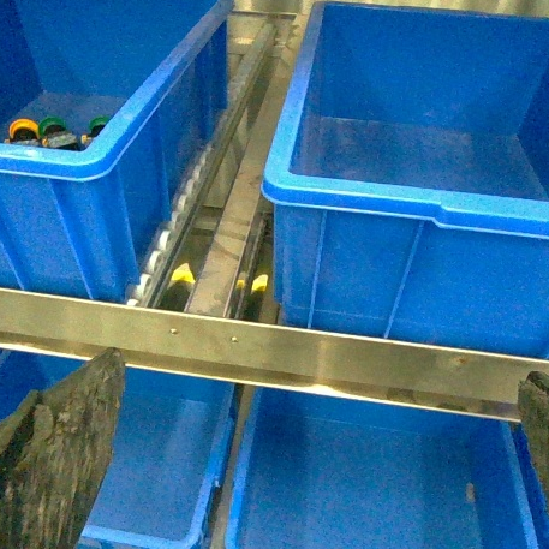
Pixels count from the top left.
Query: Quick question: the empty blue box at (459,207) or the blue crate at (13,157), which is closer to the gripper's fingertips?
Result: empty blue box
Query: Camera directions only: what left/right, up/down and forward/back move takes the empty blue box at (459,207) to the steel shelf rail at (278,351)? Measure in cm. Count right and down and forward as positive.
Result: (-11.4, +10.6, +8.5)
